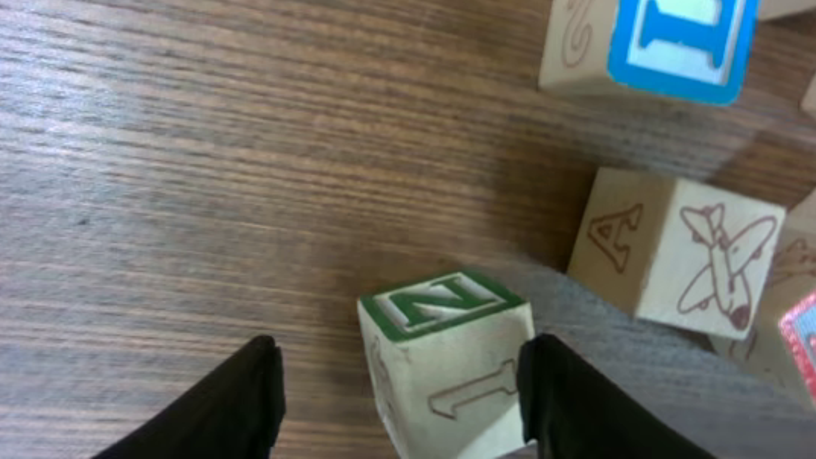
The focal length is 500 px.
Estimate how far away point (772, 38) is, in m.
0.133
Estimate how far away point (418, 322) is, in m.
0.097
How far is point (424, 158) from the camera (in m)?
0.122
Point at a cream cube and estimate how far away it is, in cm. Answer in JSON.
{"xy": [676, 237], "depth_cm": 10.1}
